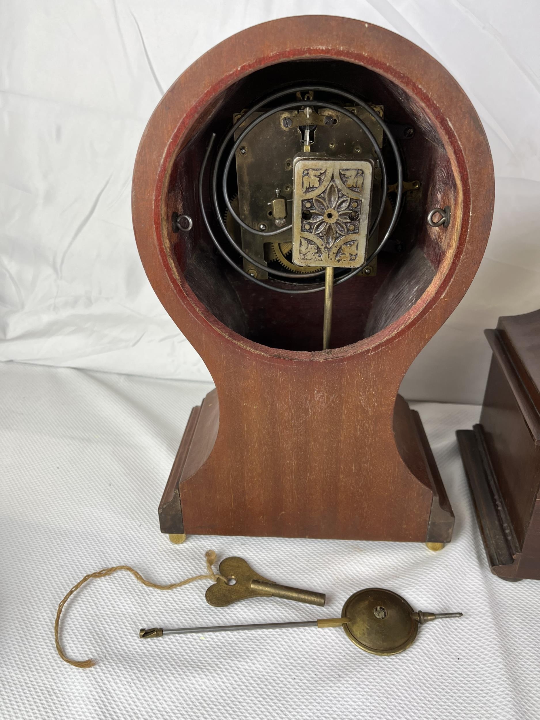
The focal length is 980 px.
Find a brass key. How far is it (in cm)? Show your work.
Position in the image: (252, 586)
Endpoints: (210, 586), (325, 598)
Size in pixels = sqrt((325 - 210)^2 + (598 - 586)^2) = 116 px
Actual size: about 6.4 cm
Distance = focal length * actual size / size in pixels = 980 * 6.4 / 116 = 54.1 cm
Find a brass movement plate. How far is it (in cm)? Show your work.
Position in the image: (278, 167)
Endpoints: (238, 240), (347, 106)
Size in pixels = sqrt((347 - 238)^2 + (240 - 106)^2) = 173 px
Actual size: about 9.6 cm
Distance = focal length * actual size / size in pixels = 980 * 9.6 / 173 = 54.4 cm
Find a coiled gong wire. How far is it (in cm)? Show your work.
Position in the image: (278, 232)
Endpoints: (217, 249), (376, 112)
Size in pixels = sqrt((376 - 217)^2 + (249 - 112)^2) = 210 px
Actual size: about 11.1 cm
Distance = focal length * actual size / size in pixels = 980 * 11.1 / 210 = 51.8 cm
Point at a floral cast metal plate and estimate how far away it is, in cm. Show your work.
Position in the image: (330, 212)
Endpoints: (327, 265), (334, 160)
Size in pixels = sqrt((334 - 327)^2 + (265 - 160)^2) = 105 px
Actual size: about 5.3 cm
Distance = focal length * actual size / size in pixels = 980 * 5.3 / 105 = 49.5 cm
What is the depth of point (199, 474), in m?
0.551
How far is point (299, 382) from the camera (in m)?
0.519
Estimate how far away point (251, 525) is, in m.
0.572
